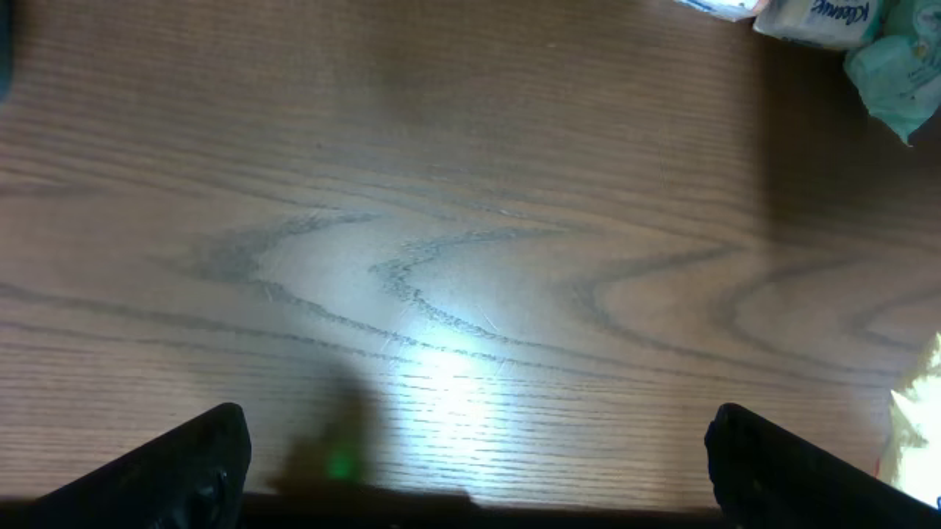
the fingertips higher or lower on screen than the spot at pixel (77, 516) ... higher
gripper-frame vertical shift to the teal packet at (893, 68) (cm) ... up: 5.6
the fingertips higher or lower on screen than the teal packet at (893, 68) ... lower
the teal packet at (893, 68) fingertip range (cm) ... 29.8
